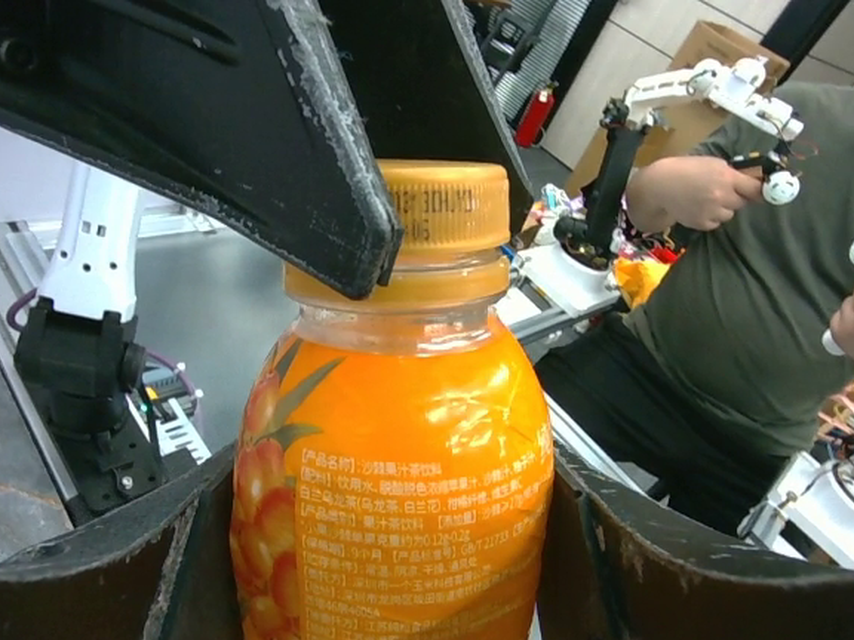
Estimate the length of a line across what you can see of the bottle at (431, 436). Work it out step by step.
True span ≈ 5.5 cm
Endpoints: (240, 436), (550, 436)
Apparent span = 550 - 240 = 310 px
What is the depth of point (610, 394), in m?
1.023
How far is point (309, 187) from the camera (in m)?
0.081
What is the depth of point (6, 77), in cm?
9.4
